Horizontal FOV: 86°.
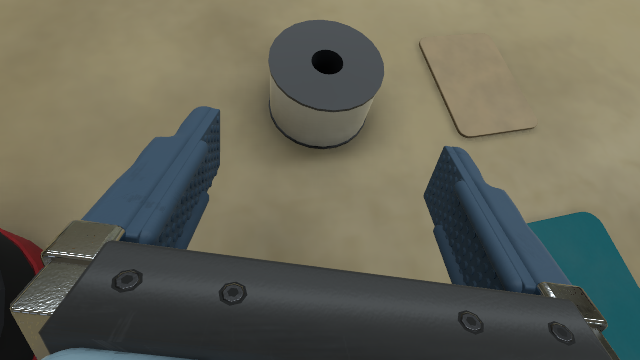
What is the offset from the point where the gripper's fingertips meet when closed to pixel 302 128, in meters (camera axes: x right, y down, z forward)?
(-0.015, -0.022, 0.068)

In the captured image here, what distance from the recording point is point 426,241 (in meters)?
0.22

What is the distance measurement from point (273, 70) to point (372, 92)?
6.0cm

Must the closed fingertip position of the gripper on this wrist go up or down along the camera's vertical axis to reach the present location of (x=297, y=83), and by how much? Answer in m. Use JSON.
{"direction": "up", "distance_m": 0.046}

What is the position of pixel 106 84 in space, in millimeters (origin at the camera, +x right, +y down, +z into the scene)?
(-147, -66, 238)

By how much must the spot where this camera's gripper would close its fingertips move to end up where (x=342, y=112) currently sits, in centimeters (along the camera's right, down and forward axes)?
(0.9, -2.9, 5.1)

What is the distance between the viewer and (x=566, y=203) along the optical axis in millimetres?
246

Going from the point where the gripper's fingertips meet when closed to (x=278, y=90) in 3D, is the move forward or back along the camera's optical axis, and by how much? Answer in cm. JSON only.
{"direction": "forward", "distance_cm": 5.4}

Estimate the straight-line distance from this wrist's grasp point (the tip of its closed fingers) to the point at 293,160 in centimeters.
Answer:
8.2

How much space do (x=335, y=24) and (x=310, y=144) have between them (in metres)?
0.08

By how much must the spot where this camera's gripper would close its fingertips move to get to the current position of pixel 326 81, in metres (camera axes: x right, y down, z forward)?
(0.000, -0.048, 0.053)

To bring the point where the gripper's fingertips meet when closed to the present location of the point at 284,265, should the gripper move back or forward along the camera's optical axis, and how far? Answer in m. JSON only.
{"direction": "back", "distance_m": 0.086}

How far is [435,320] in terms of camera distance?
6.2cm

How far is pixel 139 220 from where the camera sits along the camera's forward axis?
84 mm

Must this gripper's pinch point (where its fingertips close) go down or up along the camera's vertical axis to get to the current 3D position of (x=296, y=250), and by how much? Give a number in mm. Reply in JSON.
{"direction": "down", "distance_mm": 53}

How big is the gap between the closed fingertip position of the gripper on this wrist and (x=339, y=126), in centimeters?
6.9

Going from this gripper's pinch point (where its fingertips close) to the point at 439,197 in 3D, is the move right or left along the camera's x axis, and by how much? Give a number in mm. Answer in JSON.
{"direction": "right", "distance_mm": 46}

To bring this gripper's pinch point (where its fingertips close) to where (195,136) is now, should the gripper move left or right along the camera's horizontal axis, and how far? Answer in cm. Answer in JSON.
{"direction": "left", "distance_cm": 4.7}

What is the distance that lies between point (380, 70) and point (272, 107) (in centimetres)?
7.5

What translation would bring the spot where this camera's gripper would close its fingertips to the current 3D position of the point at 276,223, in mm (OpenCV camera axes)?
(-31, 38, 59)
